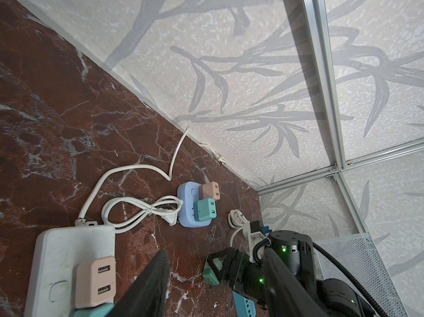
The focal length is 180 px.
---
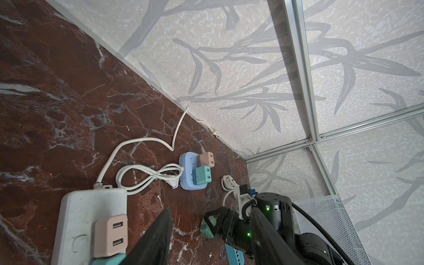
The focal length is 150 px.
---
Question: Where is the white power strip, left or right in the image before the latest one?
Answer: Left

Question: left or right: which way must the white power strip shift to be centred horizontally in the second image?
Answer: Right

